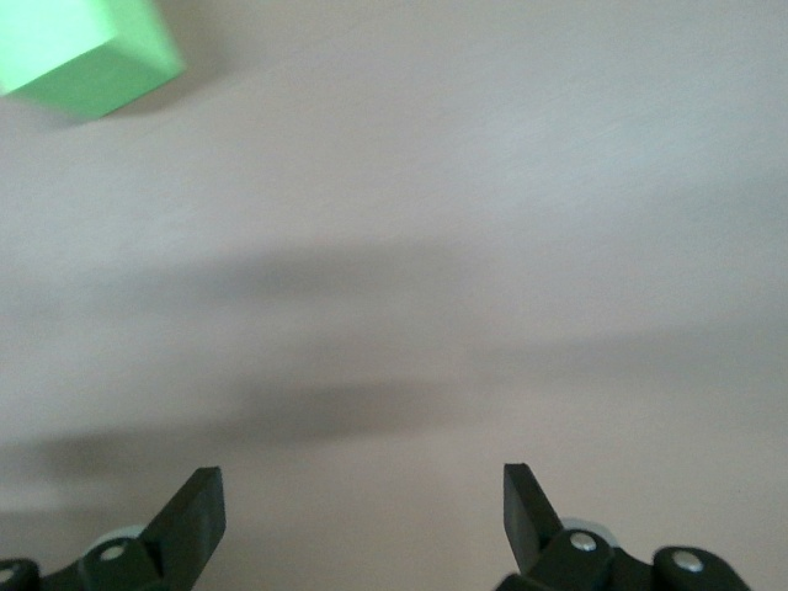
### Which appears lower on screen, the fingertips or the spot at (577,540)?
the spot at (577,540)

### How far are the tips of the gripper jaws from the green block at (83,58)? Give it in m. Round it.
about 0.22 m

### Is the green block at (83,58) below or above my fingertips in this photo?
above

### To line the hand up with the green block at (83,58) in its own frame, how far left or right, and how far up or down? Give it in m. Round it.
0.13 m to the left; 0.16 m up

